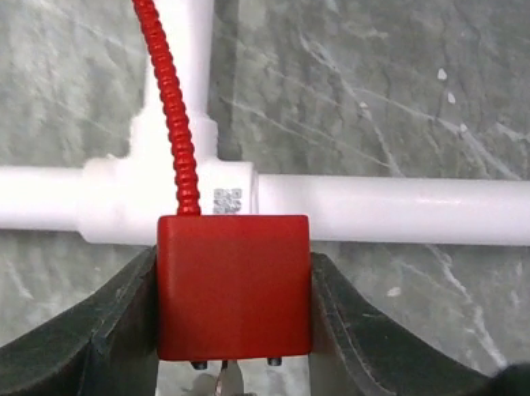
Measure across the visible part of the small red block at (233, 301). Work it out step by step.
True size ~ 3.0 cm
Edges: (233, 215), (233, 358)
Size in pixels = 358 - 215 = 143 px
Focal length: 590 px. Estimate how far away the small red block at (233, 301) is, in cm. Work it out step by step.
Depth = focal length * true size / size in pixels = 590 * 3.0 / 143 = 12.4 cm
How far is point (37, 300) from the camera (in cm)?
25.1
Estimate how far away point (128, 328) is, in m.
0.101
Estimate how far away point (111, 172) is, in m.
0.223
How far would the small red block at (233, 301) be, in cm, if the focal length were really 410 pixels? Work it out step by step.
Depth = focal length * true size / size in pixels = 410 * 3.0 / 143 = 8.6 cm
